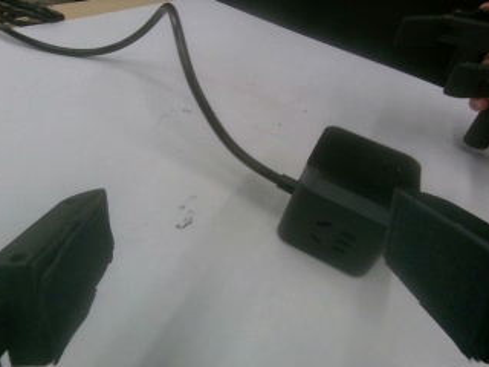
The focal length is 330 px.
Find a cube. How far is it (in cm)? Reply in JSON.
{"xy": [343, 207], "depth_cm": 17.3}
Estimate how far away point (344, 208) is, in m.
0.173
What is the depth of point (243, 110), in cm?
31.8
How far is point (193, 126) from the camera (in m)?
0.284
